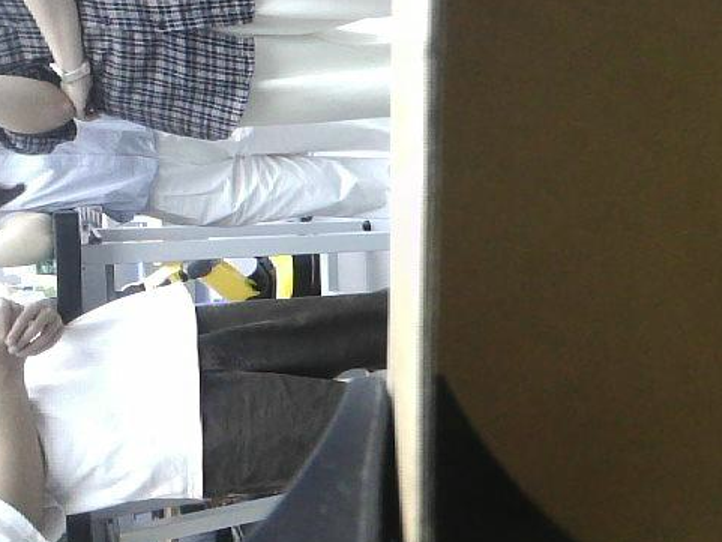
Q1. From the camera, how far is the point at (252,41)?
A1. Roughly 124.6 cm.

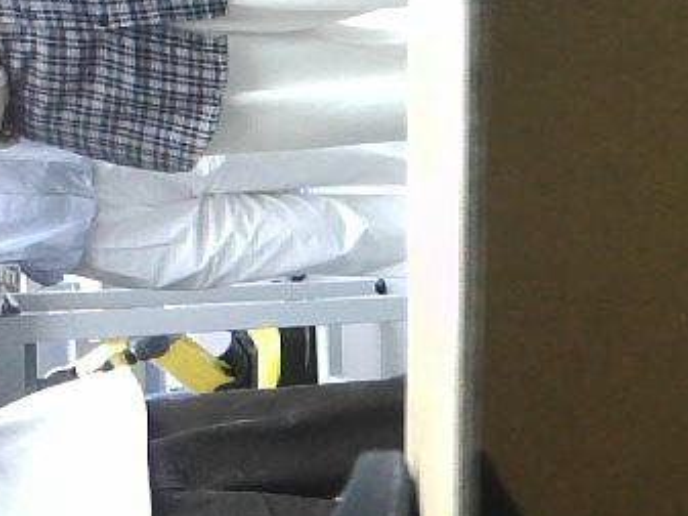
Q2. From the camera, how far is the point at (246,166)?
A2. Roughly 163.3 cm.

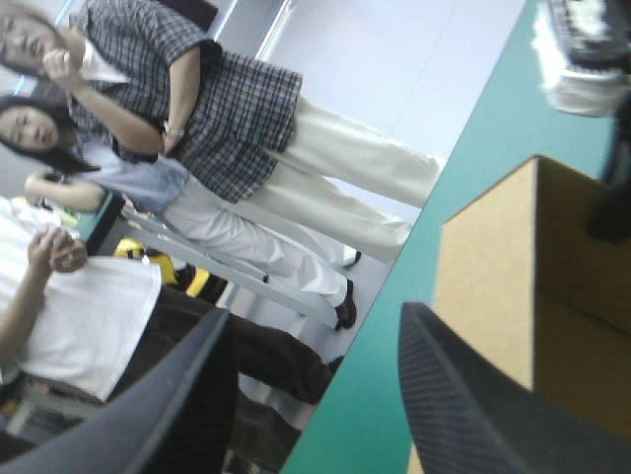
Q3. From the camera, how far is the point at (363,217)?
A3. Roughly 153.1 cm.

